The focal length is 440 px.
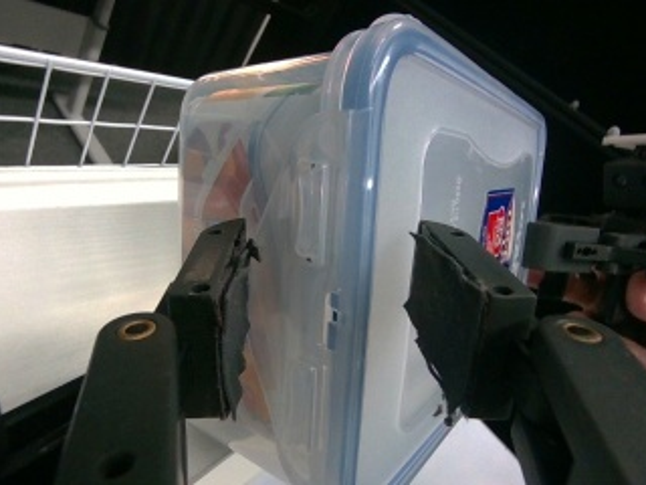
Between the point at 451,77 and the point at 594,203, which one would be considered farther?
the point at 594,203

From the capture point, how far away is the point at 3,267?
155mm

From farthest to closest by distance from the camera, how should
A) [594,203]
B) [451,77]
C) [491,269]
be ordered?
[594,203], [451,77], [491,269]

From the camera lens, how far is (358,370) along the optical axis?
11.0cm

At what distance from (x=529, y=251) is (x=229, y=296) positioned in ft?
0.615

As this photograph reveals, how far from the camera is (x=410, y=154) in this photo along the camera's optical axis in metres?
0.128

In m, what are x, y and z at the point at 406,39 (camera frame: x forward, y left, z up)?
(0.104, -0.019, 0.048)

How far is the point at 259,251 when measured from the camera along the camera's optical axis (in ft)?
0.426

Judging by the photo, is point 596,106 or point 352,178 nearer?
point 352,178

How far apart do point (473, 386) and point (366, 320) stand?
0.033 m

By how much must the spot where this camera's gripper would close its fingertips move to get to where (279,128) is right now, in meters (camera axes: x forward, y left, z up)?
(0.009, 0.013, 0.040)

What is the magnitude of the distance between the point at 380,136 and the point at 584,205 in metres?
1.091

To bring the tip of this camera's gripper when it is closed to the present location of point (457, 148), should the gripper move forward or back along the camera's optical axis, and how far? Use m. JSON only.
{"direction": "forward", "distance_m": 0.061}

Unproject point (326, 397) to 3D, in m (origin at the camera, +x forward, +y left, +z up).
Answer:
(0.115, -0.001, -0.040)

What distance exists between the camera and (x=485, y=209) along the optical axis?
0.707ft

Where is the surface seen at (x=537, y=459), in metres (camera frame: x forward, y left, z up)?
(0.069, -0.033, -0.033)

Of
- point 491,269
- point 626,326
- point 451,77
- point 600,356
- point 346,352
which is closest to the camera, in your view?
point 600,356

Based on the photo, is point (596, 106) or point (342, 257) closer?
point (342, 257)

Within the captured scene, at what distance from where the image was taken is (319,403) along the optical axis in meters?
0.117

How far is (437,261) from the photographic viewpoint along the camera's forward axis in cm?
9.6

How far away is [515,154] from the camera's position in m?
0.242

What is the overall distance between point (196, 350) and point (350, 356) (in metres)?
0.042

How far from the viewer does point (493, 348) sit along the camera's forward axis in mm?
79

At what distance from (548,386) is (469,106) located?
0.452 feet

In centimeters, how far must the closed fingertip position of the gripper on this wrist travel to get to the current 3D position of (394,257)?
2.2

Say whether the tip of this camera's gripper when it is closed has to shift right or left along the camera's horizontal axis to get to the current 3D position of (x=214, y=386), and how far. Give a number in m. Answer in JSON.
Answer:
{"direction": "left", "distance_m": 0.021}
